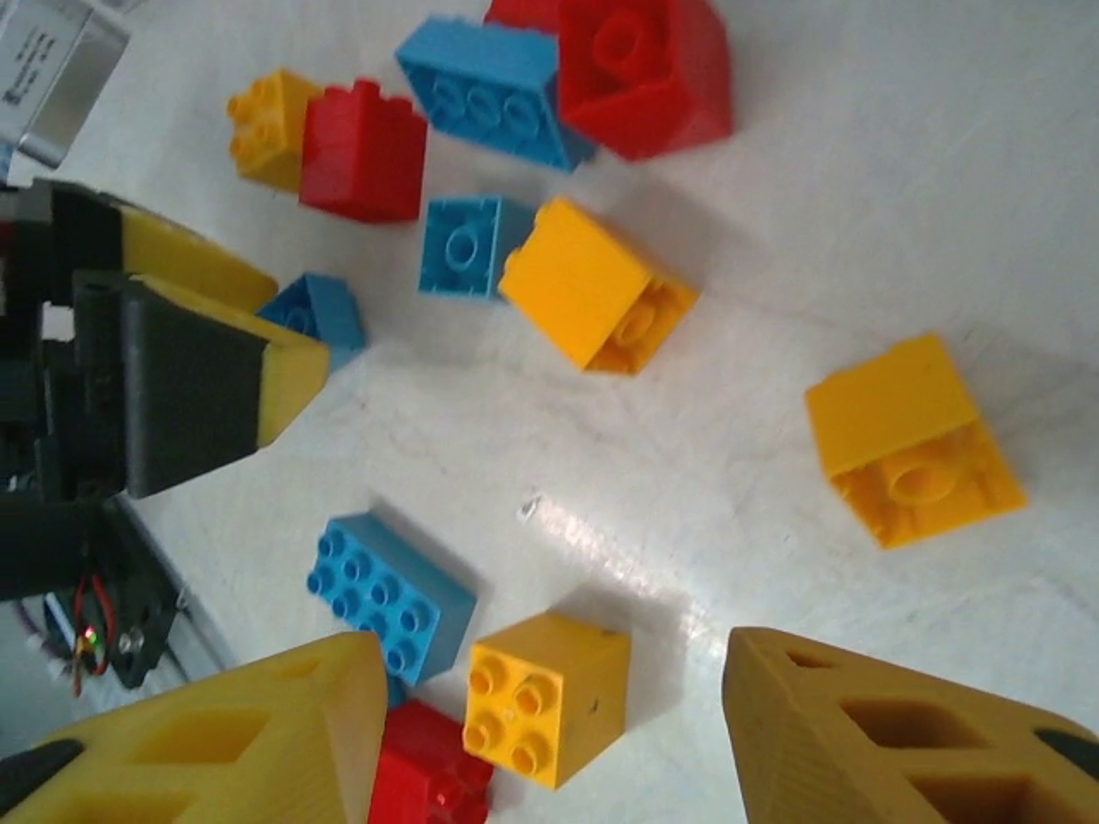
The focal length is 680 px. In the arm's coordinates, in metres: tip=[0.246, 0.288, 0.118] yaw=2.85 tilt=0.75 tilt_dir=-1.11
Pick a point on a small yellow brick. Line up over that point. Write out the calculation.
Small yellow brick: pixel (546, 696)
Where the gripper would land: (764, 561)
Gap right in the picture ≈ -0.048 m
Gap up in the picture ≈ -0.034 m
Picture right, in the arm's axes = (cos(yaw), sin(yaw)) = (cos(2.85), sin(2.85)) = (-0.958, 0.287)
Picture up, in the arm's axes = (-sin(yaw), cos(yaw)) = (-0.287, -0.958)
Move = gap right × picture right + gap up × picture up = -0.048 × (-0.958, 0.287) + (-0.034) × (-0.287, -0.958) = (0.056, 0.019) m
New position = tip + move = (0.246, 0.288) + (0.056, 0.019) = (0.302, 0.307) m
Length of the move = √(0.056² + 0.019²) = 0.059 m
Lined up to begin with (within 0.02 m)? 0.059 ≥ 0.02, so no
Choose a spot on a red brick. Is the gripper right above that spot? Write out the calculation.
Red brick: pixel (364, 153)
Where the gripper would land: (764, 561)
Gap right in the picture ≈ -0.123 m
Gap up in the picture ≈ 0.134 m
Picture right, in the arm's axes = (cos(yaw), sin(yaw)) = (cos(2.85), sin(2.85)) = (-0.958, 0.287)
Picture up, in the arm's axes = (-sin(yaw), cos(yaw)) = (-0.287, -0.958)
Move = gap right × picture right + gap up × picture up = -0.123 × (-0.958, 0.287) + 0.134 × (-0.287, -0.958) = (0.079, -0.164) m
New position = tip + move = (0.246, 0.288) + (0.079, -0.164) = (0.325, 0.124) m
Length of the move = √(0.079² + (-0.164)²) = 0.182 m
Lined up (within 0.02 m)? 0.182 ≥ 0.02, so no
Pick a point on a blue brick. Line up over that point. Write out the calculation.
Blue brick: pixel (485, 90)
Where the gripper would land: (764, 561)
Gap right in the picture ≈ -0.069 m
Gap up in the picture ≈ 0.139 m
Picture right, in the arm's axes = (cos(yaw), sin(yaw)) = (cos(2.85), sin(2.85)) = (-0.958, 0.287)
Picture up, in the arm's axes = (-sin(yaw), cos(yaw)) = (-0.287, -0.958)
Move = gap right × picture right + gap up × picture up = -0.069 × (-0.958, 0.287) + 0.139 × (-0.287, -0.958) = (0.026, -0.153) m
New position = tip + move = (0.246, 0.288) + (0.026, -0.153) = (0.272, 0.135) m
Length of the move = √(0.026² + (-0.153)²) = 0.155 m
Lined up to begin with (within 0.02 m)? 0.155 ≥ 0.02, so no
